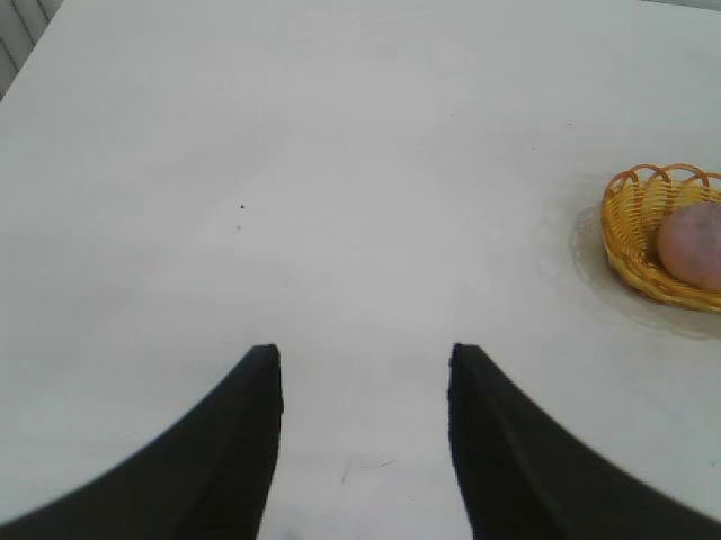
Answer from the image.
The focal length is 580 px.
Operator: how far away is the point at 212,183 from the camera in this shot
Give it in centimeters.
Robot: 43.8cm
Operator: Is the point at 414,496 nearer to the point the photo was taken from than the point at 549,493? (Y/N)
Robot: N
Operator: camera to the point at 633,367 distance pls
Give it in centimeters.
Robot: 38.9cm
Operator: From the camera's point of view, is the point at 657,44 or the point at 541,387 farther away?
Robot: the point at 657,44
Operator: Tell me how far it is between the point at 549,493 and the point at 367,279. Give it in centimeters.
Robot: 33.5cm
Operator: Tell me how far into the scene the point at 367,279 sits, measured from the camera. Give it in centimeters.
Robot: 40.5cm
